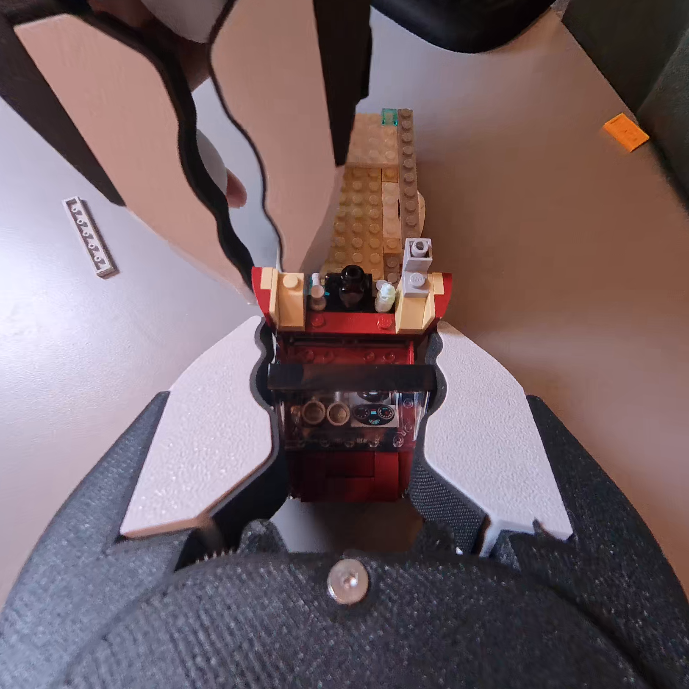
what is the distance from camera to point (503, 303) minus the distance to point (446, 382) 0.082 meters
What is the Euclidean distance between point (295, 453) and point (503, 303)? 0.131 meters
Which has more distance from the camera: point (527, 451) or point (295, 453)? point (295, 453)
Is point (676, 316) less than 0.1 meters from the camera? nope
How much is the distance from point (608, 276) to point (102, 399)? 0.260 meters
